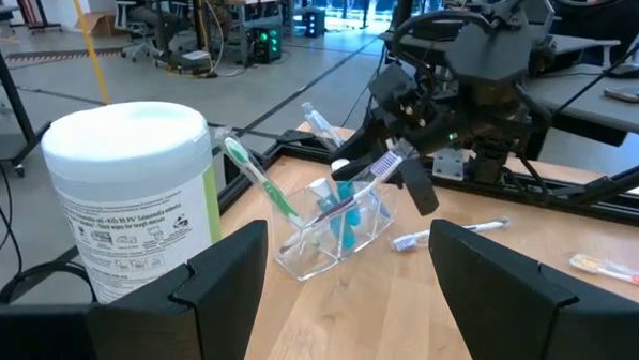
1. Compared with the jaws, is the wipes canister at 132,203 on the left or the right?
Left.
2. Along the gripper's pointing direction, would the wipes canister at 132,203 lie beyond a 200 mm advance?
No.
